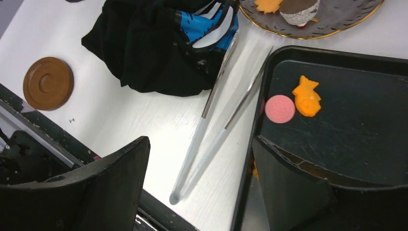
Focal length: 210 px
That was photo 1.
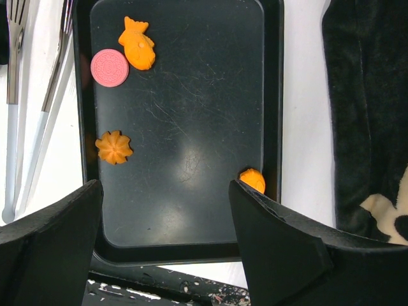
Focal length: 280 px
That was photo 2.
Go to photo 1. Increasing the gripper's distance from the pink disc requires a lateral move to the left.
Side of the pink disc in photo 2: left.
